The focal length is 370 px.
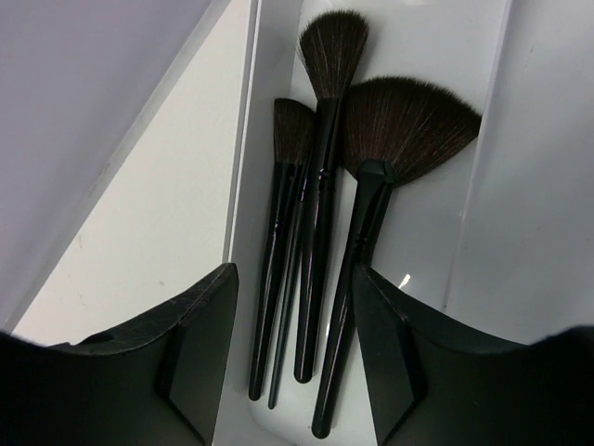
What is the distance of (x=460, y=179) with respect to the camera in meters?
0.162

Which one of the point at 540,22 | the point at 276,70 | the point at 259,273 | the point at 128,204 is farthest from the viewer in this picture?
the point at 128,204

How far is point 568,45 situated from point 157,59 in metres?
0.232

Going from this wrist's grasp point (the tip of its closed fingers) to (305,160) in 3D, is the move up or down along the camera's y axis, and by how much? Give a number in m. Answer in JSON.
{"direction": "up", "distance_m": 0.052}

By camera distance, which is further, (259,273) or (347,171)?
(259,273)

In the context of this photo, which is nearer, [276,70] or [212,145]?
[276,70]

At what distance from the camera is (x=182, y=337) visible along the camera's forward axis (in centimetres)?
8.4

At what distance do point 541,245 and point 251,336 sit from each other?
0.154m

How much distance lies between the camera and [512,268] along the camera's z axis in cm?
15.5

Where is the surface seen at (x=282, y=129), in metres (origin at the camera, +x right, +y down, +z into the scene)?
(-0.006, -0.047, 0.189)

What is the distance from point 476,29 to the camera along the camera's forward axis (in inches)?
6.01

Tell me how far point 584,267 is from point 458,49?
10.3 centimetres

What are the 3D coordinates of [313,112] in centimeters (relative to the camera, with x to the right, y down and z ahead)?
(1.0, -5.5, 18.7)

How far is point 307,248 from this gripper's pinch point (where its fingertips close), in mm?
43

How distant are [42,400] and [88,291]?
0.984 feet

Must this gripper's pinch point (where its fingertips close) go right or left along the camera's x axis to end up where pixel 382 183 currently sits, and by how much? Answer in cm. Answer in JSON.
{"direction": "right", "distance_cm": 4.1}

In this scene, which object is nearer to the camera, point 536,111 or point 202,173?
point 536,111

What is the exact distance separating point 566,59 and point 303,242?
13.6 cm

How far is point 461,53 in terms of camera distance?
0.156 metres

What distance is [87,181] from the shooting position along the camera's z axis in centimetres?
30.1

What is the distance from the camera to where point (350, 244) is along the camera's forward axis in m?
0.180

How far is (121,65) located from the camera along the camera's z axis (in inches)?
9.39

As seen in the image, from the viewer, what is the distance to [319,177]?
0.182m

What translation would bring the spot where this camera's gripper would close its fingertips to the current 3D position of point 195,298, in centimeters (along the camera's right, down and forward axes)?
(-2.8, 0.1, -4.5)

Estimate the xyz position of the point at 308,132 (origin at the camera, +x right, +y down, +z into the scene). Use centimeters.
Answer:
(0.8, -4.5, 18.5)

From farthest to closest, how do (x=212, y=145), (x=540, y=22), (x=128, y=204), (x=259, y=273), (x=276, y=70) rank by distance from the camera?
(x=128, y=204) → (x=212, y=145) → (x=259, y=273) → (x=276, y=70) → (x=540, y=22)
